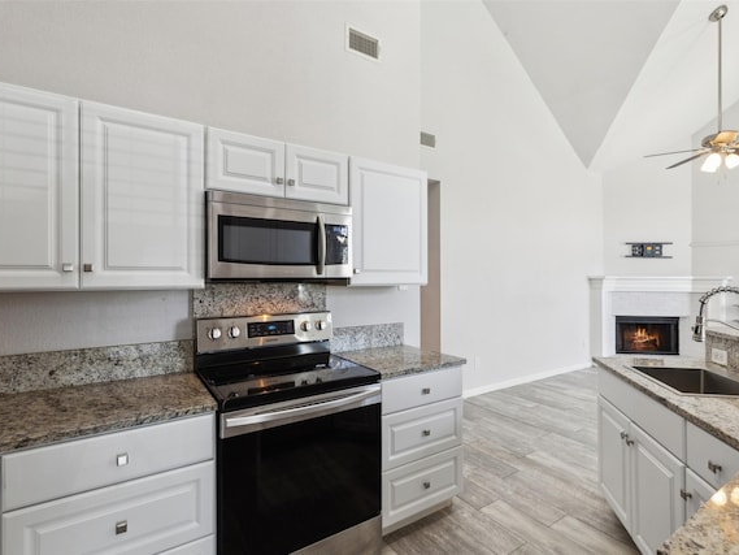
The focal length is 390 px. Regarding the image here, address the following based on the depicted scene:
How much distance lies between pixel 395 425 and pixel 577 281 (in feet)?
15.5

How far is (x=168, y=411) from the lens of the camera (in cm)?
150

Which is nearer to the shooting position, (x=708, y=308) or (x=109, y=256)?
(x=109, y=256)

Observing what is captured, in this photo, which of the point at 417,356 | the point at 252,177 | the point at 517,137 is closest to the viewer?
the point at 252,177

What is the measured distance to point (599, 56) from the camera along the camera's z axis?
4.25 m

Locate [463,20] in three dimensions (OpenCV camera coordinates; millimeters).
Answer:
(1038, -2840, 4341)

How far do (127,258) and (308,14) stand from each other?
1832 mm

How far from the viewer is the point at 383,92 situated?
2782mm

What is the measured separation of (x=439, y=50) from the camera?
416 centimetres

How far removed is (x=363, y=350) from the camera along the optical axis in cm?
266

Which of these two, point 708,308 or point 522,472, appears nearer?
point 522,472

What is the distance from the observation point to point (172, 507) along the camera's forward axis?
150cm

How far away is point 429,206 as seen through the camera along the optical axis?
4239 millimetres

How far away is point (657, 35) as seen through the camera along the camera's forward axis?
3813mm

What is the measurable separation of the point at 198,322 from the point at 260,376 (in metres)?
0.42

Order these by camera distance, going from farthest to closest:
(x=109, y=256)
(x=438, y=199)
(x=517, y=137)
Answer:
1. (x=517, y=137)
2. (x=438, y=199)
3. (x=109, y=256)

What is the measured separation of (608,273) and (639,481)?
198 inches

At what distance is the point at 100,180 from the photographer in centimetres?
166

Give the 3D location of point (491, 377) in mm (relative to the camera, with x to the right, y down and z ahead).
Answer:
(1471, 1203, 4711)

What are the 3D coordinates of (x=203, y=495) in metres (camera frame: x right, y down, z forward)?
(-0.65, 0.86, 1.56)

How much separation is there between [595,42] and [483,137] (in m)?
1.45

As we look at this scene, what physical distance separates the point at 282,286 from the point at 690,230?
254 inches
